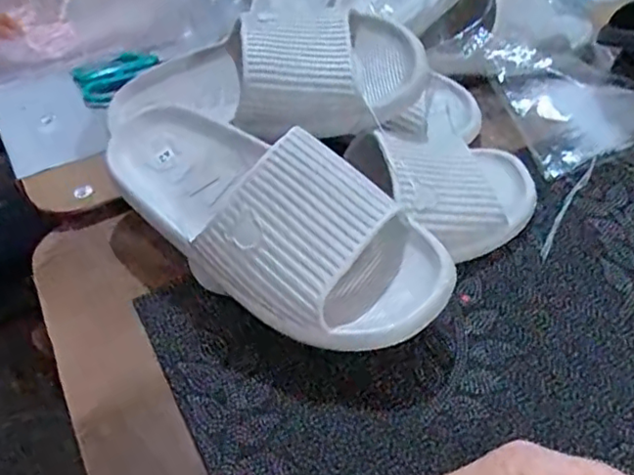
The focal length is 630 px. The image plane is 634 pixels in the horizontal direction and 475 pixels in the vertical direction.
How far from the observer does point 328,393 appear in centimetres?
39.7

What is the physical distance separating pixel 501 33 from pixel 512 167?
17.2cm

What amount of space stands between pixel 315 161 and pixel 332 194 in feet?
0.07

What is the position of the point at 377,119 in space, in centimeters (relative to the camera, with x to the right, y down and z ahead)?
(4.5, -8.8, 46.6)

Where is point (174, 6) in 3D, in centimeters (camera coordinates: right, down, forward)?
(-15.1, -24.6, 66.5)

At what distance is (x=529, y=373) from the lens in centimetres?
40.8

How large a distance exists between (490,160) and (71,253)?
1.125ft

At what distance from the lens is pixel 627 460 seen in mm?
368

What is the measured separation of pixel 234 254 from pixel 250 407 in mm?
96

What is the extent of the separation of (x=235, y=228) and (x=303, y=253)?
0.04 meters

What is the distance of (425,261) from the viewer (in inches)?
15.55

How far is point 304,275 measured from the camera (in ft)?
1.24

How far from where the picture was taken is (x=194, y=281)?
1.512ft

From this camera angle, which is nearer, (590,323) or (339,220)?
(339,220)

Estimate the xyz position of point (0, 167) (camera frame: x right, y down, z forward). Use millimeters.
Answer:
(-411, -91, 813)

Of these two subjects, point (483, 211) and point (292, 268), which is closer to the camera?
point (292, 268)

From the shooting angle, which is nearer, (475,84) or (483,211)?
(483,211)

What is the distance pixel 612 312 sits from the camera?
1.453ft

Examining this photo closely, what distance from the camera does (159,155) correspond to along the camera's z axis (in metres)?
0.47

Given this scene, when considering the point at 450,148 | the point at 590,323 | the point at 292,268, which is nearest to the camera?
the point at 292,268

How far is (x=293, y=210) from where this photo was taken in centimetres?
38.3

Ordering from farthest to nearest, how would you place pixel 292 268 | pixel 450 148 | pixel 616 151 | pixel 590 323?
pixel 616 151 → pixel 450 148 → pixel 590 323 → pixel 292 268

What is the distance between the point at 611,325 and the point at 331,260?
21.0 cm
